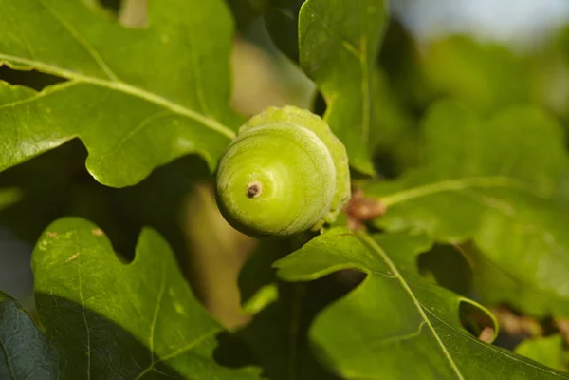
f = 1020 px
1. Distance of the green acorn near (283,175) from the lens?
Its depth is about 12.4 cm.
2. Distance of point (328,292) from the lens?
Its depth is about 15.5 cm.
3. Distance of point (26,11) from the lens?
Its depth is about 13.8 cm.
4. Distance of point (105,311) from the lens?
Its depth is about 13.2 cm.
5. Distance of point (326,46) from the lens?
Its depth is about 14.2 cm.
